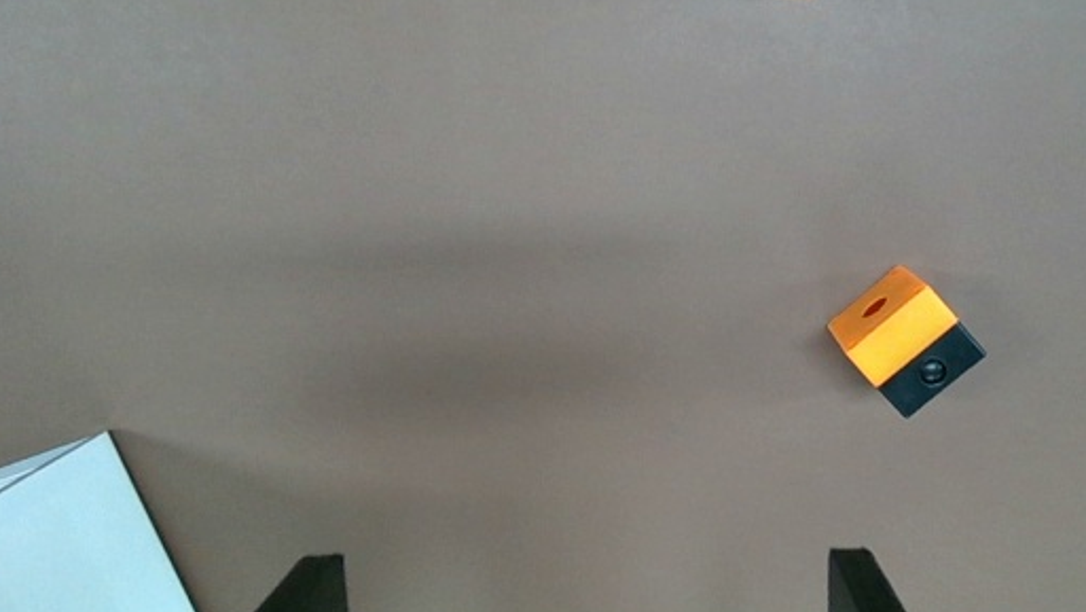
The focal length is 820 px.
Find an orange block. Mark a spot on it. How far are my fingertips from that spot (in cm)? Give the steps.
Where the fingertips would meet: pixel (588, 566), depth ≈ 16.4 cm
Orange block: pixel (894, 322), depth ≈ 55.2 cm
Ahead = object depth - fingertip depth = 55.2 - 16.4 = 38.8 cm
Right of the fingertips ≈ 18.1 cm
Down from the fingertips ≈ -2.3 cm
Distance = √(ahead² + right² + down²) = √(38.8² + 18.1² + (-2.3)²) = 42.9 cm
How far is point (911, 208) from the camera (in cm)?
60.6
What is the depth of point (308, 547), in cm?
68.5
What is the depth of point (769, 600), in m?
0.679
